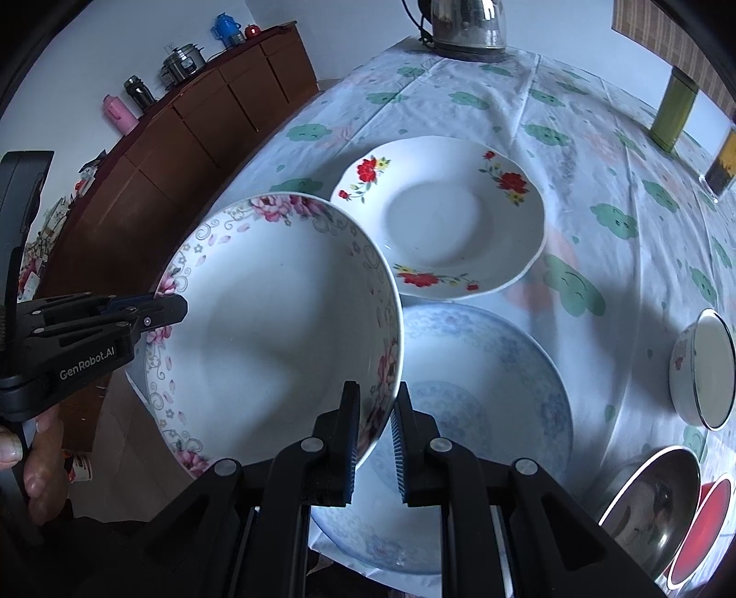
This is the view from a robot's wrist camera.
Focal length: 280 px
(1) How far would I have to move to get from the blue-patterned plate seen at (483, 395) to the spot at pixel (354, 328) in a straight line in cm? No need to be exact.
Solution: about 10 cm
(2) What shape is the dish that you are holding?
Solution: The dish is round.
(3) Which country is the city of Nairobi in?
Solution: Nairobi is in Kenya.
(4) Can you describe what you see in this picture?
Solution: Black grippers are holding a white dish with a pink floral border over a cloth-covered table that also has other plates, bowls, a metal kettle and a green cylinder on it.
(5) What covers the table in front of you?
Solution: The table is covered with a pale cloth that has a green cloud-like pattern.
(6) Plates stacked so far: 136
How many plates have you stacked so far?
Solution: I have stacked 136 plates so far.
